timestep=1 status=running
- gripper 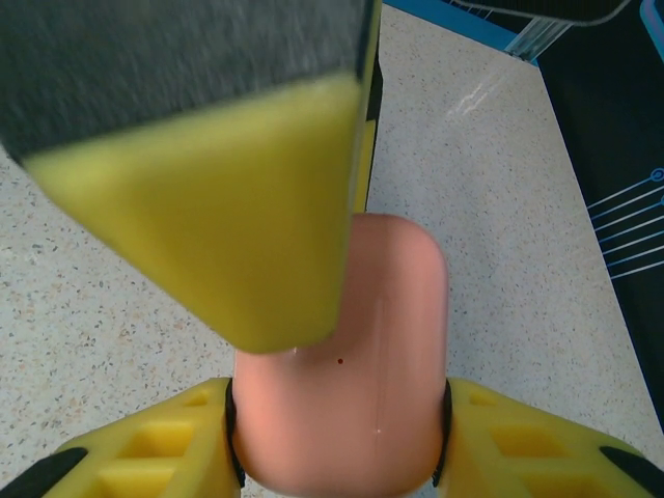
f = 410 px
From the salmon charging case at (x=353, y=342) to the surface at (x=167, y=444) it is 3.7cm.
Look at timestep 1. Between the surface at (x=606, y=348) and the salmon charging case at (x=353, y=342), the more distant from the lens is the surface at (x=606, y=348).
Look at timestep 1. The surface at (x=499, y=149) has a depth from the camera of 54.1cm.
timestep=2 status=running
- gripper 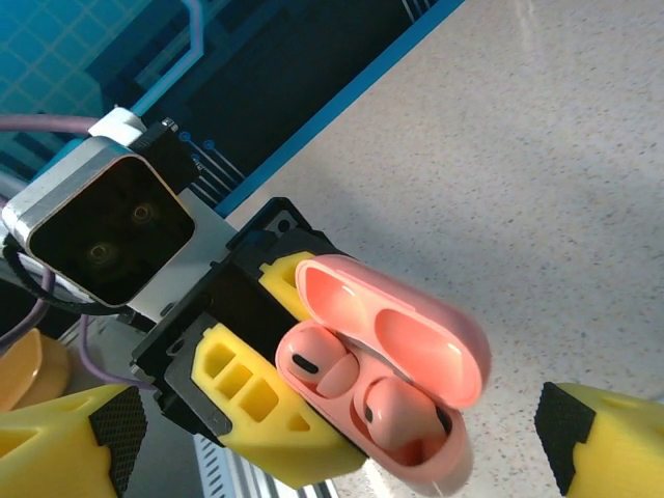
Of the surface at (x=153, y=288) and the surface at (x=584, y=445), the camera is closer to the surface at (x=584, y=445).
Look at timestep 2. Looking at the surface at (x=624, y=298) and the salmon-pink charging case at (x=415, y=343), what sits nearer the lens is the salmon-pink charging case at (x=415, y=343).
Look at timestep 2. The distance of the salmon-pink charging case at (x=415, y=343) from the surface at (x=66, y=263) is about 10.4cm.
